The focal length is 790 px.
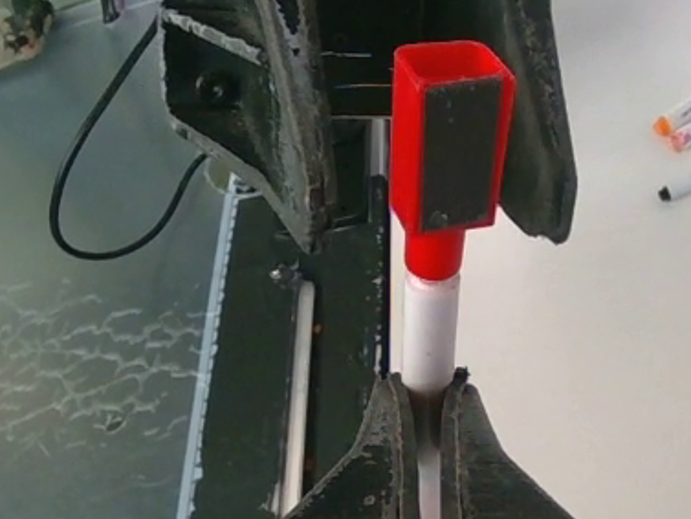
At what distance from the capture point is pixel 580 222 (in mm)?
493

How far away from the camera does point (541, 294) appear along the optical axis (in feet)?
1.555

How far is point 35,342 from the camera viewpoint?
2.027ft

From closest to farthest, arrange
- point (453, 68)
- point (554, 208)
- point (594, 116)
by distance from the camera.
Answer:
point (453, 68), point (554, 208), point (594, 116)

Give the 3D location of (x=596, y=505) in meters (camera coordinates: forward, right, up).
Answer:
(0.388, 0.129, -0.126)

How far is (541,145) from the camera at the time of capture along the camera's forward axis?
0.439 feet

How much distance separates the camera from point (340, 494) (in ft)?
0.299

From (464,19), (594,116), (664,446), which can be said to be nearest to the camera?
(464,19)

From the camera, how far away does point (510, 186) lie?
143 millimetres

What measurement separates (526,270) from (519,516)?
417mm

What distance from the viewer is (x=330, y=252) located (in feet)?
1.830

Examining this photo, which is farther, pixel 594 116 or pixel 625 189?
pixel 594 116

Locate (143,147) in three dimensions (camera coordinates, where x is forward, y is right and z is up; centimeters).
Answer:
(70.8, -16.9, 9.4)

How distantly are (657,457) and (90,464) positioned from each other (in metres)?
0.355

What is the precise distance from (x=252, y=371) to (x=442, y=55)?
0.435m

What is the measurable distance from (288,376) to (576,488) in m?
0.195

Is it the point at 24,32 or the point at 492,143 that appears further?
the point at 24,32

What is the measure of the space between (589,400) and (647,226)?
12.2 centimetres

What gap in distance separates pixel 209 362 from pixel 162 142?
244 mm

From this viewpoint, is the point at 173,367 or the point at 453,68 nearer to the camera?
the point at 453,68

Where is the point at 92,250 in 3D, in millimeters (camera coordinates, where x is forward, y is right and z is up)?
(653, -197, 6)

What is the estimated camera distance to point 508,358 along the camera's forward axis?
1.500ft

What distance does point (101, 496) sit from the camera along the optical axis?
0.510 meters
